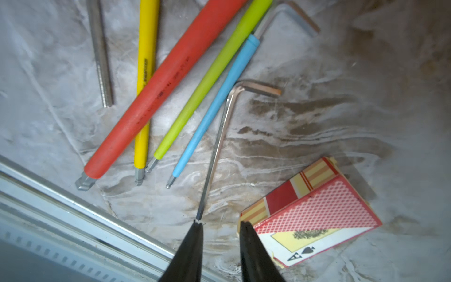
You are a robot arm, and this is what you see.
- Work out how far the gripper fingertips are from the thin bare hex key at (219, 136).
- 2.3 inches
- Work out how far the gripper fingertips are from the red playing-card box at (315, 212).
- 2.9 inches
